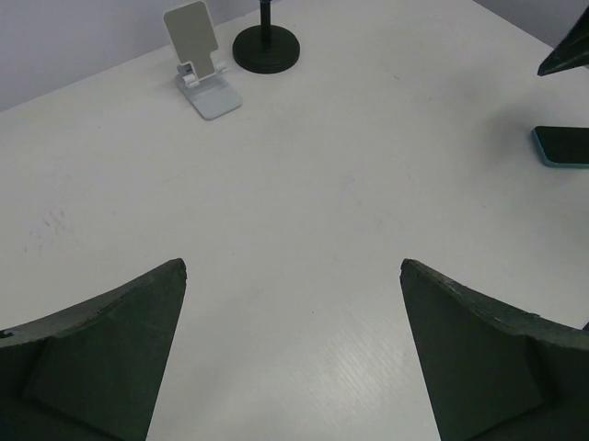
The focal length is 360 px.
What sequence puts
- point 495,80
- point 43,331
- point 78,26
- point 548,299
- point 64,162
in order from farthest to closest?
point 495,80 → point 78,26 → point 64,162 → point 548,299 → point 43,331

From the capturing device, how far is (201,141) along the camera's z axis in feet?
1.651

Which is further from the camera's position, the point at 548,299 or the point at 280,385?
the point at 548,299

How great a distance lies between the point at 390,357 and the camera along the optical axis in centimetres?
36.9

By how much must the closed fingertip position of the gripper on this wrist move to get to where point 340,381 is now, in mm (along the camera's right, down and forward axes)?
(44, 137, 207)

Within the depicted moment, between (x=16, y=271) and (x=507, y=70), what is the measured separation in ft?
2.518

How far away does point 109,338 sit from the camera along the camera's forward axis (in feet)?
0.295

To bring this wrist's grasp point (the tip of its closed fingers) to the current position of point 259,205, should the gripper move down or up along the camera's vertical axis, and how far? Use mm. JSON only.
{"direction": "up", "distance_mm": 43}

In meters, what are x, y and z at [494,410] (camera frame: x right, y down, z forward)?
(0.044, 0.041, 0.079)

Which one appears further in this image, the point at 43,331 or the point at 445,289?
the point at 445,289

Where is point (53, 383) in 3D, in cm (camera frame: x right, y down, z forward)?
(-4.8, 3.1, 7.0)

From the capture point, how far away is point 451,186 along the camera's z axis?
479 millimetres

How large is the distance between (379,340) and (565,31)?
66.8 centimetres

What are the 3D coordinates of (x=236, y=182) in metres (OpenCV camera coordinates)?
(-0.079, -0.057, 0.471)

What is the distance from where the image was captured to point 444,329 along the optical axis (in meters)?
0.105

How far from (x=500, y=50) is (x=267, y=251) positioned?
0.558 m

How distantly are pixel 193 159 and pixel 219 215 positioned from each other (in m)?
0.098

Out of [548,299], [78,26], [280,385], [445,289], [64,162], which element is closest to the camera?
[445,289]

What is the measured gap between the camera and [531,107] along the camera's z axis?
55.9 cm

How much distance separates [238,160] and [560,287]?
42.3cm

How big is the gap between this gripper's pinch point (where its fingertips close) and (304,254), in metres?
0.274

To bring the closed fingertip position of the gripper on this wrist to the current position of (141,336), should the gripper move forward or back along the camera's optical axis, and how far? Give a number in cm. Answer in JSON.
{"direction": "back", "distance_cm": 4.2}

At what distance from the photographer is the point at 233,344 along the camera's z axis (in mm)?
370

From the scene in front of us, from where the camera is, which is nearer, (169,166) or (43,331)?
(43,331)

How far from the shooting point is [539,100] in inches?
22.32

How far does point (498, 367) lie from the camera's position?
0.077 meters

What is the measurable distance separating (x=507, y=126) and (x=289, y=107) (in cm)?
32.9
